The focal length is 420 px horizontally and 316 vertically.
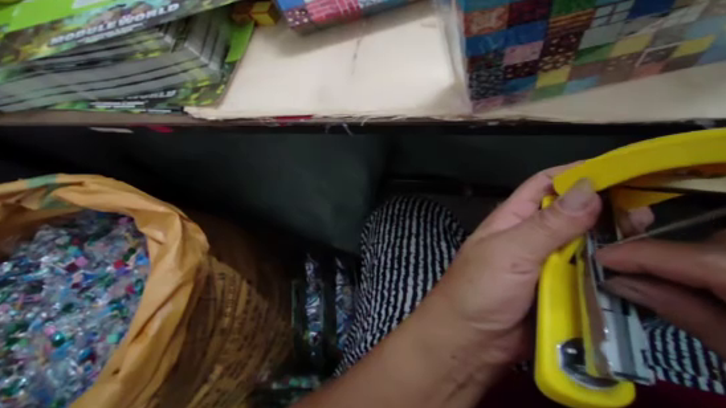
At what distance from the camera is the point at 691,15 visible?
0.652 feet

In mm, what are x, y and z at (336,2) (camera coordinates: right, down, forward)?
(-21, -210, 298)

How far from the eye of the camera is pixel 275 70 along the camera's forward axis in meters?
0.337

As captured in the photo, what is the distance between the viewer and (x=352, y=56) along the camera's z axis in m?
0.325

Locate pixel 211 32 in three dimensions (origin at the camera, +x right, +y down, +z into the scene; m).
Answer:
(-0.141, -0.208, 0.350)

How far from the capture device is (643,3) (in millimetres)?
181

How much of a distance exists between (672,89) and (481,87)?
12.5cm

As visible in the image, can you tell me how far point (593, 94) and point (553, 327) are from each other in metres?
0.190

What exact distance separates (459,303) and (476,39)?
168 millimetres

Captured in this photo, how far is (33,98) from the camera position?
391 millimetres

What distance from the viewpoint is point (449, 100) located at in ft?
0.950

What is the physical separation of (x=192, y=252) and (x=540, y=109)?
377 mm

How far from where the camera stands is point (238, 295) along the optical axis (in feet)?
2.162

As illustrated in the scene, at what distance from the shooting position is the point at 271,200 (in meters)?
0.799

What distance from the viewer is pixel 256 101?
329mm

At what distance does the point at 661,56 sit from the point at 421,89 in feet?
0.489

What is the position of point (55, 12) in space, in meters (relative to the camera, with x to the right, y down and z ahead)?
(-0.292, -0.237, 0.347)

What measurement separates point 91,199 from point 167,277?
5.93 inches
